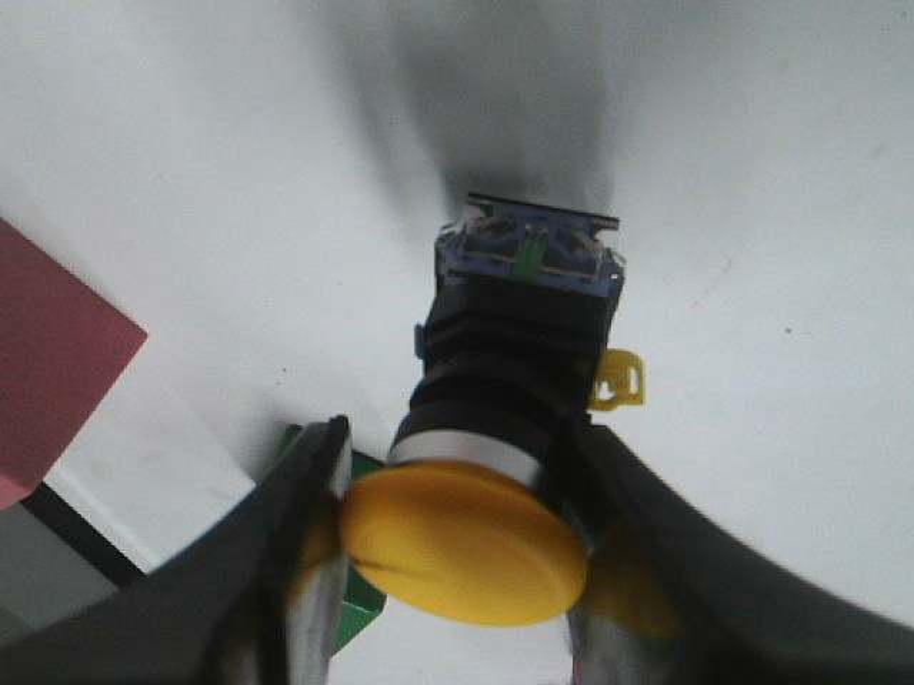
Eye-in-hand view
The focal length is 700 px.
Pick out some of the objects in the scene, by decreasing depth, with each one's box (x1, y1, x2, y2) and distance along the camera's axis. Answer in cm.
green block: [276, 425, 387, 654]; 20.9 cm
red box: [0, 220, 147, 509]; 19.4 cm

